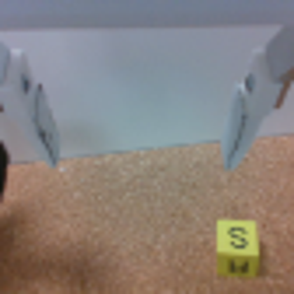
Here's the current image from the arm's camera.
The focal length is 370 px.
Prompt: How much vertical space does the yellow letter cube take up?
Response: Approx. 3.5 cm.

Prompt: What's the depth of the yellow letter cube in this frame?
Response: Approx. 31.5 cm.

